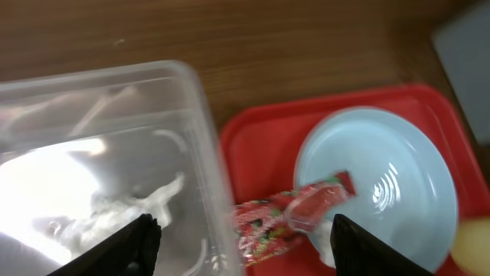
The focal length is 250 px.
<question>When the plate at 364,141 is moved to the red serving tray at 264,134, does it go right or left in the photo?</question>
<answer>left</answer>
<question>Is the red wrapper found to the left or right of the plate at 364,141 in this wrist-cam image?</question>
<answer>left</answer>
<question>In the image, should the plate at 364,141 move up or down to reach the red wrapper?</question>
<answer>down</answer>
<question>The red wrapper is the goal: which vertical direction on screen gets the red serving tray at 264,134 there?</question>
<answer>down</answer>
